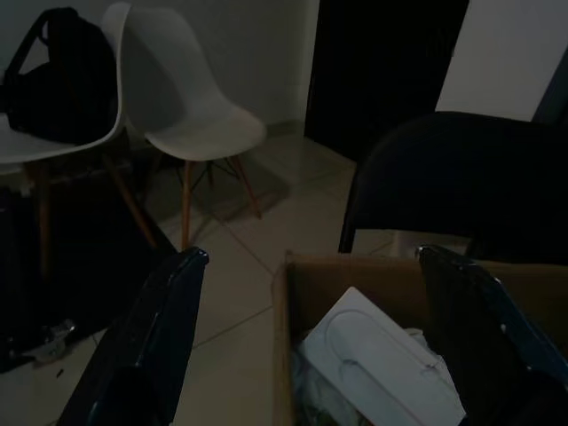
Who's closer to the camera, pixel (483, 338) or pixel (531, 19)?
Pixel (483, 338)

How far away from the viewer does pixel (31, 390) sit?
843 millimeters

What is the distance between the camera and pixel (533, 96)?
518 millimeters

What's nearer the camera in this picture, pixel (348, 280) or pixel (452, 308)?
Pixel (452, 308)

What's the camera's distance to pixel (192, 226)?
1407 millimeters

